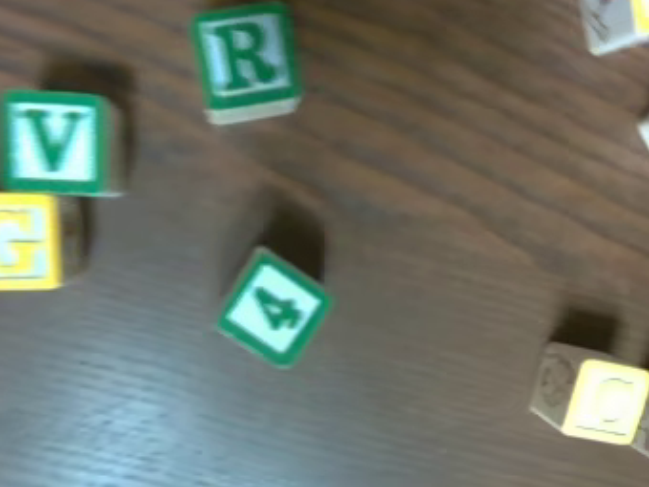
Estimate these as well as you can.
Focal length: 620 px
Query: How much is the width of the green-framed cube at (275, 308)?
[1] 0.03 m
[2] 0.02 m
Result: 1
